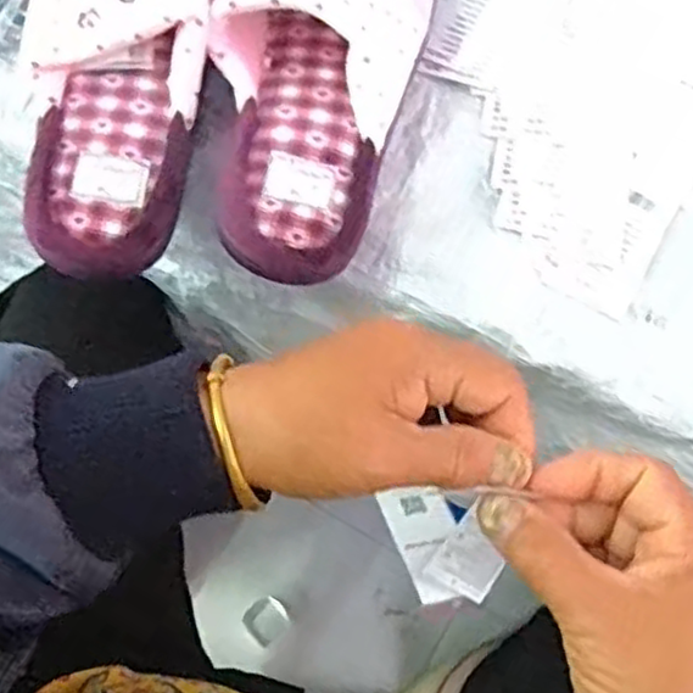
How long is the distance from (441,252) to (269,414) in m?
0.16

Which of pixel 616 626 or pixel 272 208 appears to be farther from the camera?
pixel 272 208

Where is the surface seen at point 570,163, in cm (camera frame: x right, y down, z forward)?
(11.7, -9.5, 44.1)

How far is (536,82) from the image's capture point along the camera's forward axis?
459 mm

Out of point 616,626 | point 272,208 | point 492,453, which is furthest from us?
point 272,208

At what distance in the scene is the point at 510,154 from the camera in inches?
17.49

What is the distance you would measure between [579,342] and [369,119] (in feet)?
0.50

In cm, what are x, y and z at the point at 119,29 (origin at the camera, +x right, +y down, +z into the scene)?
(-11.3, -15.8, 41.7)

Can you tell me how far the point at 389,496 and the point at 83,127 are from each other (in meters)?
0.29

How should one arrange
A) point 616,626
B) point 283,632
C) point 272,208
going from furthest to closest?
1. point 283,632
2. point 272,208
3. point 616,626

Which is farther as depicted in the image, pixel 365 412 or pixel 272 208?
pixel 272 208

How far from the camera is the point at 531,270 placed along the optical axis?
0.42 m

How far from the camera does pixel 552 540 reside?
30.0 cm

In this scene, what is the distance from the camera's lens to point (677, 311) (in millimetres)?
421

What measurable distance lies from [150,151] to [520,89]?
0.20 meters

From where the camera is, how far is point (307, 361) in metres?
0.31

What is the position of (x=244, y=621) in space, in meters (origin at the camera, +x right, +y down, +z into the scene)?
(-0.107, 0.288, 0.861)

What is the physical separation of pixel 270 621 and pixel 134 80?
24.18 inches

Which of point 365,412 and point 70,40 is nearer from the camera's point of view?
point 365,412

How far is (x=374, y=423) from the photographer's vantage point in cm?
30.0

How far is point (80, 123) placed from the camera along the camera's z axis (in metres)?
0.42

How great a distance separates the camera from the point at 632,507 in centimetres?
31.2
